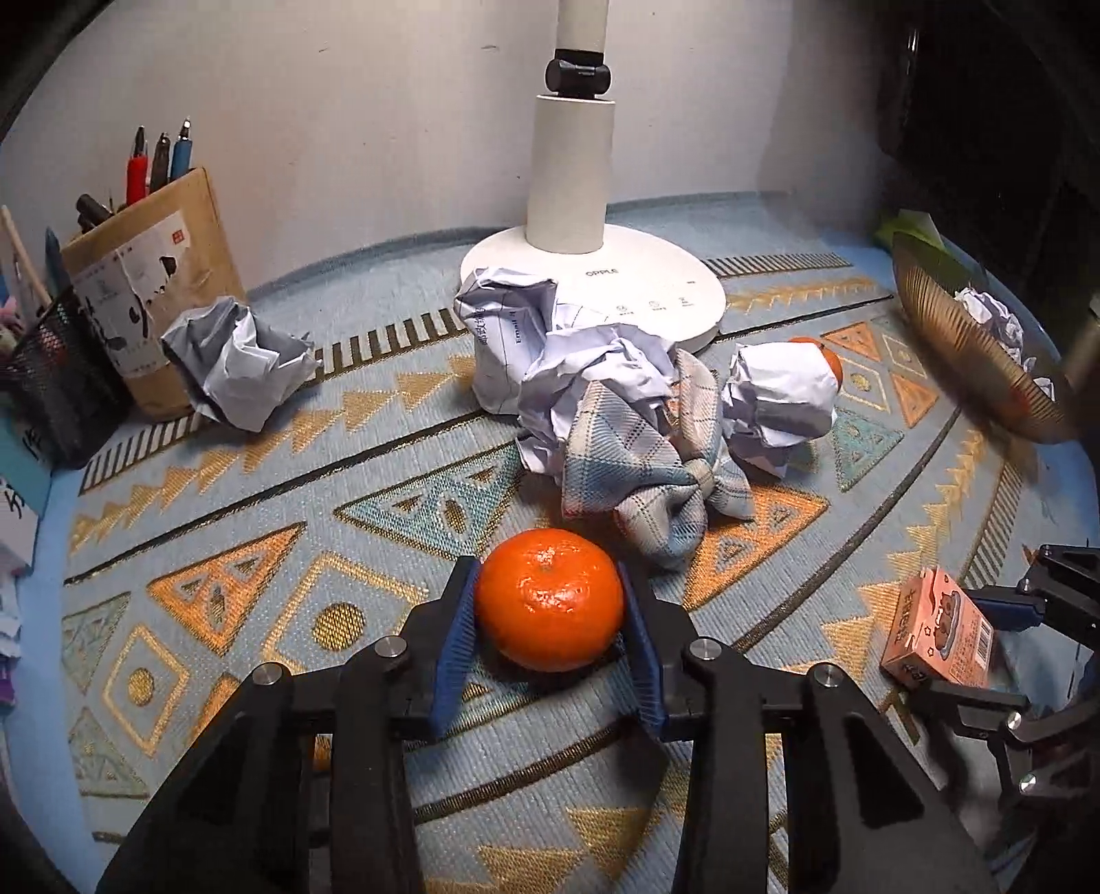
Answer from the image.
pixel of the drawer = can't see any drawer
orange position in the image = x=551, y=609
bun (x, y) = not visible
